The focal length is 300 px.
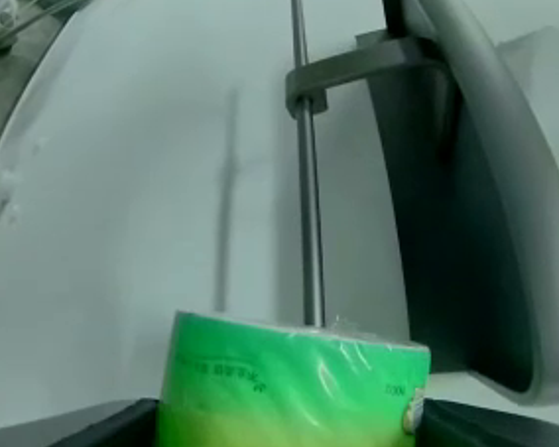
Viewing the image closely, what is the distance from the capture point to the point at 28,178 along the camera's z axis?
0.46 metres

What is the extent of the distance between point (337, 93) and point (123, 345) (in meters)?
0.29

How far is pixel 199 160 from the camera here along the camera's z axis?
0.920 feet

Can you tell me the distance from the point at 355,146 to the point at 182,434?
207 millimetres

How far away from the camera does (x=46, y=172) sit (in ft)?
1.41

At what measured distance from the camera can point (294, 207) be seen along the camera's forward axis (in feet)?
0.73

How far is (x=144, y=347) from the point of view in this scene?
0.23 meters

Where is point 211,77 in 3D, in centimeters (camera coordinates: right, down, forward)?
(-7.8, -17.0, 32.9)

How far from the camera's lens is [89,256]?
0.970 feet

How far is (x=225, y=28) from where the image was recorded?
0.37 m

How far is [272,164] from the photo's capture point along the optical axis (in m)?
0.24

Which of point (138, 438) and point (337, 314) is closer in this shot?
point (138, 438)

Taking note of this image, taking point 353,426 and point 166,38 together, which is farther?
point 166,38

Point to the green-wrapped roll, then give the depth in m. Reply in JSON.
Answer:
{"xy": [284, 408], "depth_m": 0.057}

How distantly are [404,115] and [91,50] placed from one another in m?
0.73

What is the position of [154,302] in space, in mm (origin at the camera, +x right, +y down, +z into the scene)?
(-108, 66, 238)

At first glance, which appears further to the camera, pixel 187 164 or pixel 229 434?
pixel 187 164

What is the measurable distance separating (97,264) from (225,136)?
188 mm
